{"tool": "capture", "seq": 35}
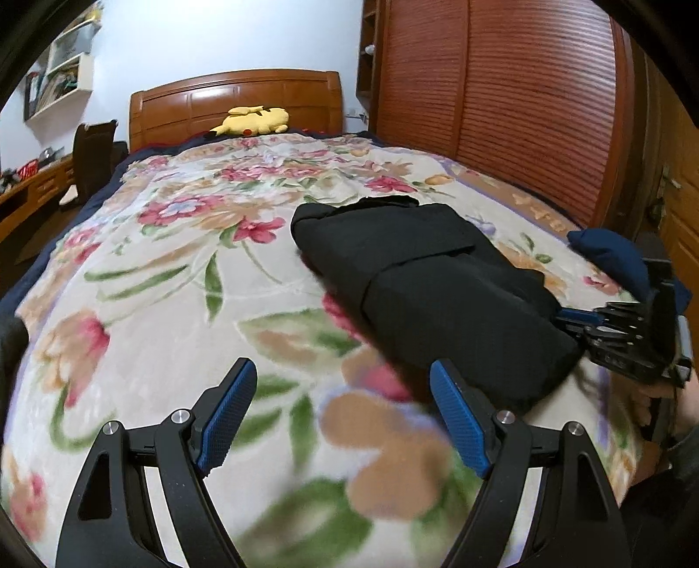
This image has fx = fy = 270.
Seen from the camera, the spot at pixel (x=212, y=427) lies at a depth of 7 centimeters.
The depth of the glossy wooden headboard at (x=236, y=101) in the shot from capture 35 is 125 centimeters.
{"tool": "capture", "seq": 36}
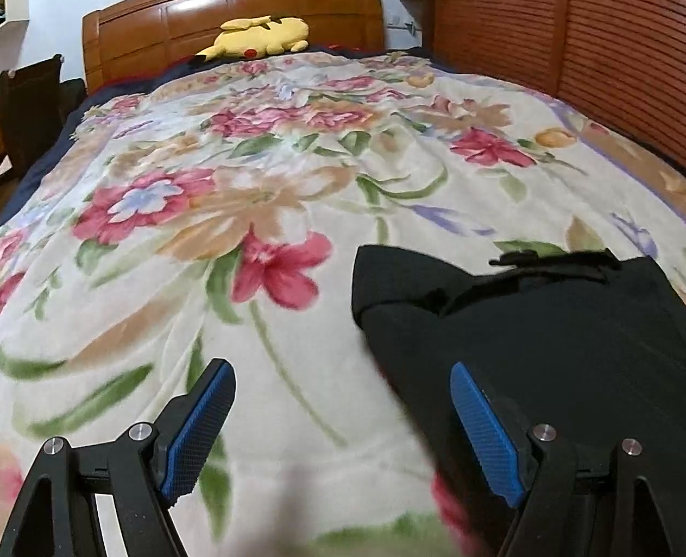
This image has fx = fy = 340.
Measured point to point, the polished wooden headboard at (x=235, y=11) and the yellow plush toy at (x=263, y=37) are 27 centimeters apart.
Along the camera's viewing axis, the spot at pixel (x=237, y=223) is 33 centimeters out.
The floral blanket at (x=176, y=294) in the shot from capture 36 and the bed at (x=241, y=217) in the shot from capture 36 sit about 12 centimeters from each other.
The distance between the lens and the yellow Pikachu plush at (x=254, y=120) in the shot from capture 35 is 123 centimeters.
